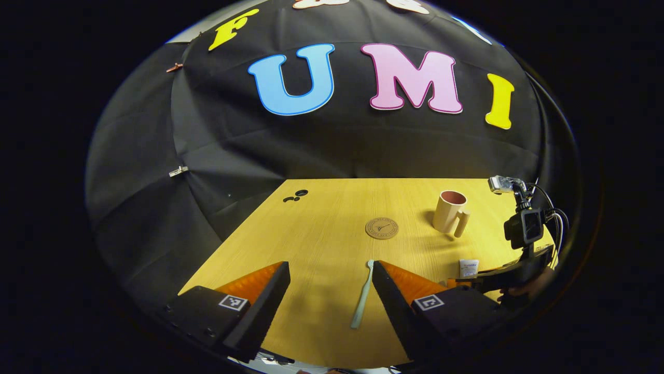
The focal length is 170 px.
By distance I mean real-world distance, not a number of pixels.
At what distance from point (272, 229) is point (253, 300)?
15.88 inches

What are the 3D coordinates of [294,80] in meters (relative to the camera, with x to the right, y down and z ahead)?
(-0.126, -0.431, 0.445)

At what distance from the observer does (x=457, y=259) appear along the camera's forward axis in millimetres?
266

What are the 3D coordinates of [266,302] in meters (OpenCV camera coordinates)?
(-0.043, 0.084, 0.080)

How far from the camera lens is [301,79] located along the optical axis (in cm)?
44.1

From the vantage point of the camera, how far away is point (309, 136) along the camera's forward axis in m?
0.60

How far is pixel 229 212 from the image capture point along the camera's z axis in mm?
681

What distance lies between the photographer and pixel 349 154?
2.049 feet

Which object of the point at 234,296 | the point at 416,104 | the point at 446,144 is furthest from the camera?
the point at 446,144

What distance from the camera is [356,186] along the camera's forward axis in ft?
2.12

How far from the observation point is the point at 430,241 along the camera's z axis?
341mm

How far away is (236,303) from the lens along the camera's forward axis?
0.06 meters

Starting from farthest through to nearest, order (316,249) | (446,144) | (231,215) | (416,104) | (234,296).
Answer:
1. (231,215)
2. (446,144)
3. (416,104)
4. (316,249)
5. (234,296)

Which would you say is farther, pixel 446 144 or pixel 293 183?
pixel 293 183

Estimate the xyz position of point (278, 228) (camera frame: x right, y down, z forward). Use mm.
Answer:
(-154, 124, 460)

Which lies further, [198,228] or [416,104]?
[198,228]

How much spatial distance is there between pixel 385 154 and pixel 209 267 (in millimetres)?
722

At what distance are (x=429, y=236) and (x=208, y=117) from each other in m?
0.95

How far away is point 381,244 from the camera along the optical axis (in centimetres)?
36.6

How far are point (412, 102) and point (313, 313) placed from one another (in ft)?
2.31

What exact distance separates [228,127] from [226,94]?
6.72 inches

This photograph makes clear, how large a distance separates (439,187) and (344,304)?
56.5 centimetres

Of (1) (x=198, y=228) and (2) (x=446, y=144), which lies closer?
(2) (x=446, y=144)
